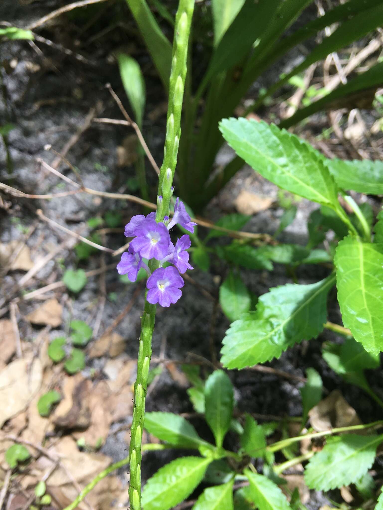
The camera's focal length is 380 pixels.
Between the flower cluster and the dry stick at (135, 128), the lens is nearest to the flower cluster.
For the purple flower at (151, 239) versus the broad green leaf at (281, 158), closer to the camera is the purple flower.
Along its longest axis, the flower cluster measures 1.5 inches.
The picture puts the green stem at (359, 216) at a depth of 8.0 inches.
